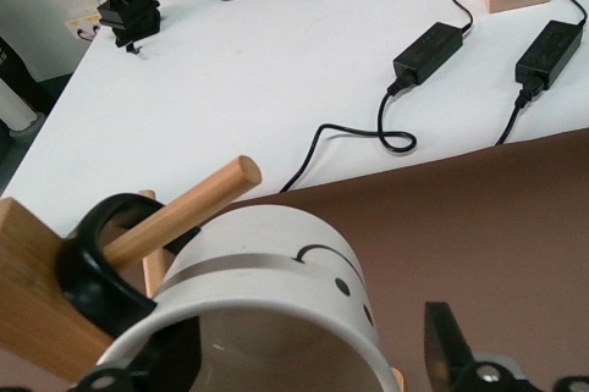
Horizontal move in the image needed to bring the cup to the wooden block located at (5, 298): left.
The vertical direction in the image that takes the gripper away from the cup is down.
